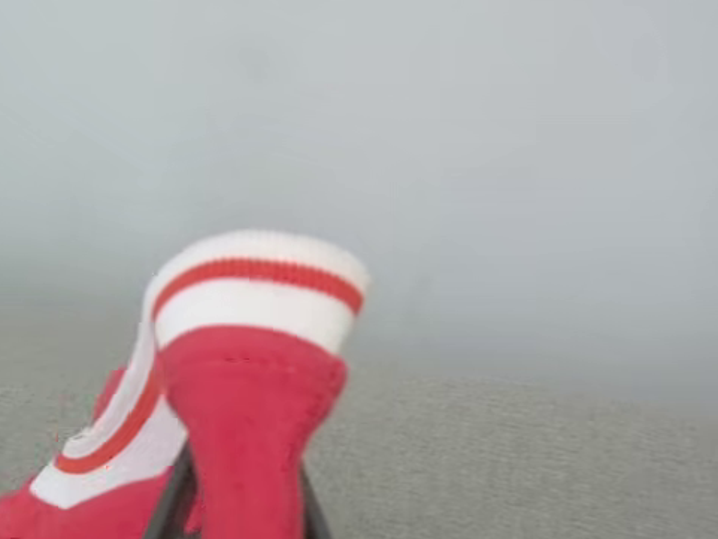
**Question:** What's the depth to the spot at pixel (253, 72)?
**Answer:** Around 55.9 cm.

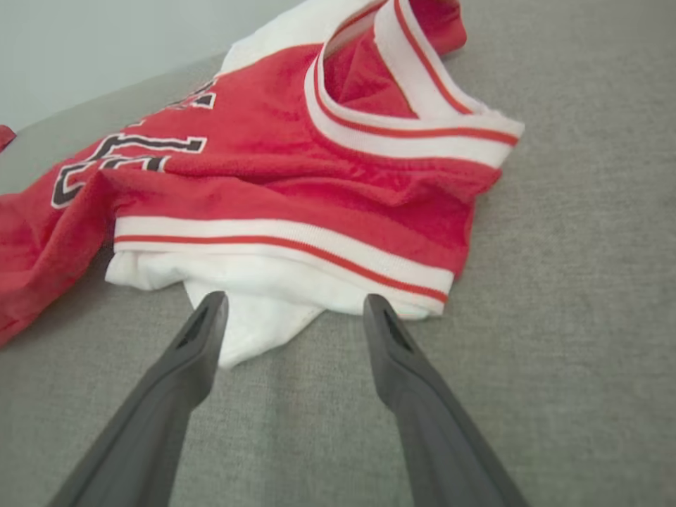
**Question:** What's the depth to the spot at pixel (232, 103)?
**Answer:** Around 18.9 cm.

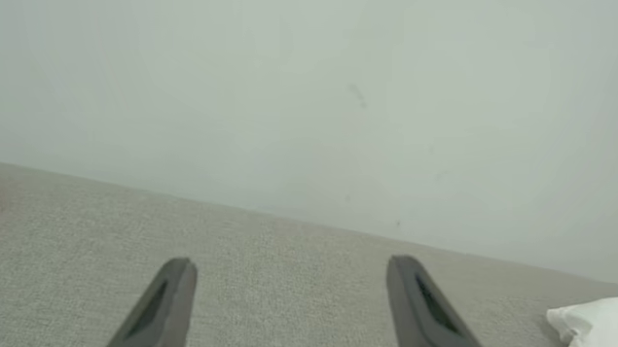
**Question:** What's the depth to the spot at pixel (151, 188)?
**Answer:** Around 67.5 cm.

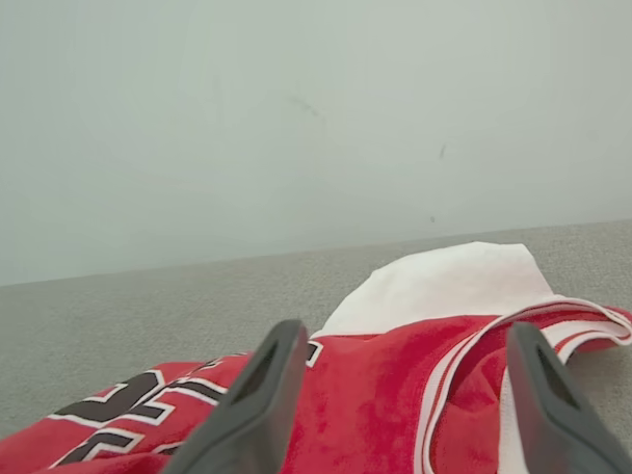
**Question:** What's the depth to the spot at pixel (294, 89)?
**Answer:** Around 64.3 cm.

